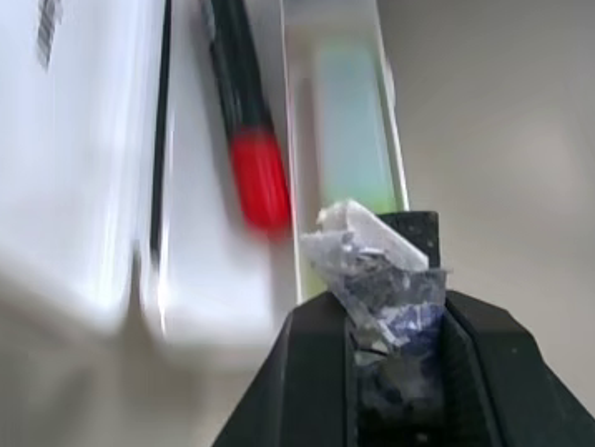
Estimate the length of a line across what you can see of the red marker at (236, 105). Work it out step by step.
Real size ~ 1.5 cm
Endpoints: (221, 109), (265, 100)
Size in pixels = sqrt((265 - 221)**2 + (109 - 100)**2) = 45 px
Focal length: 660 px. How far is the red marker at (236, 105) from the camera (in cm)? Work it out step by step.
Distance from the camera = focal length * real size / size in pixels = 660 * 1.5 / 45 = 22.0 cm
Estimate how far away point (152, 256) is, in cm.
20.3
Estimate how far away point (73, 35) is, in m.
0.192
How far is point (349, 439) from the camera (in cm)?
6.4
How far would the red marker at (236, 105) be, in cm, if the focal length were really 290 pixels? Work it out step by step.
Distance from the camera = focal length * real size / size in pixels = 290 * 1.5 / 45 = 9.7 cm
